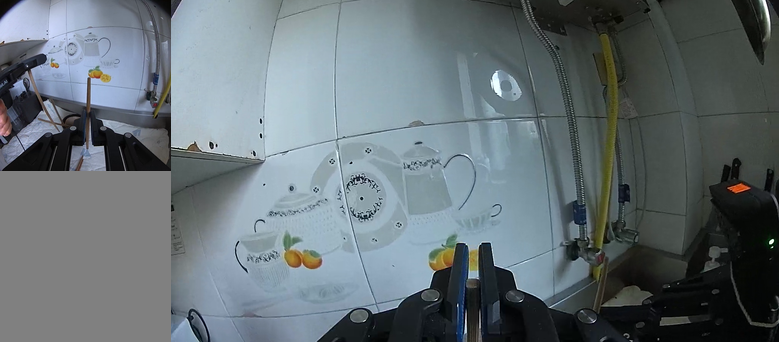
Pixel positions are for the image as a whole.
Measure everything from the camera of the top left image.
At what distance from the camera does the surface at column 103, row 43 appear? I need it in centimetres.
Close to 28.1 centimetres.
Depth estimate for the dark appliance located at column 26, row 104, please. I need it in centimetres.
The depth is 39.5 centimetres.
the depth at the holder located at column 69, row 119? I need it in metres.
Approximately 0.332 metres.
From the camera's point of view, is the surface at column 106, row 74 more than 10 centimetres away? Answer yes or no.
Yes.
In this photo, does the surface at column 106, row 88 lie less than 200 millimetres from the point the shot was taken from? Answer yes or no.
No.
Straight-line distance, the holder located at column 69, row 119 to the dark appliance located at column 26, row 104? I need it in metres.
Approximately 0.306 metres.
